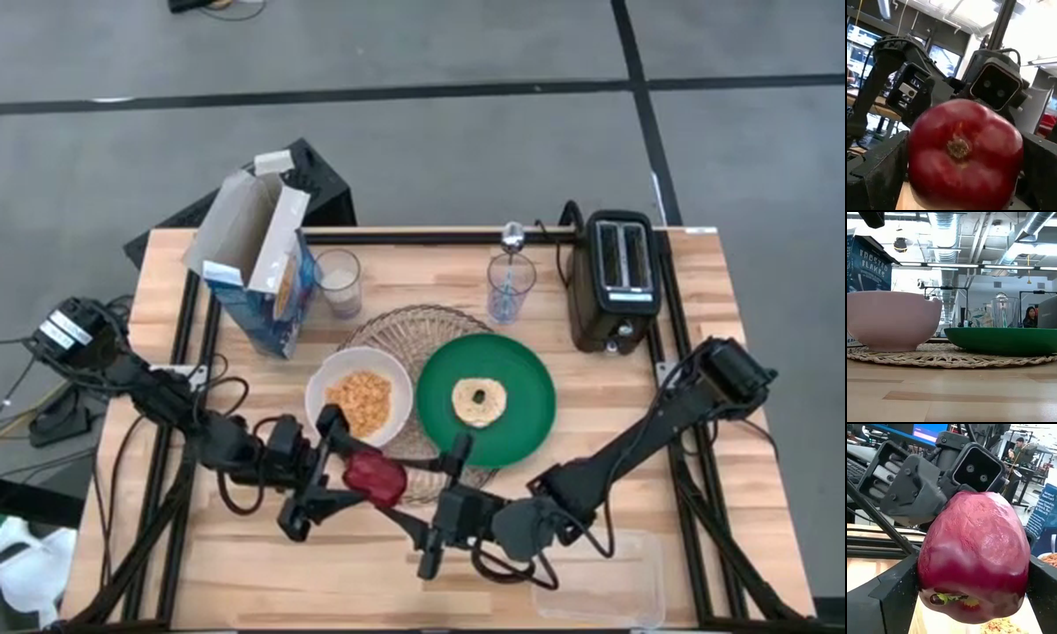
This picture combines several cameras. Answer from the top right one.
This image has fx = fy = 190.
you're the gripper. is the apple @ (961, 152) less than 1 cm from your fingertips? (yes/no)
No

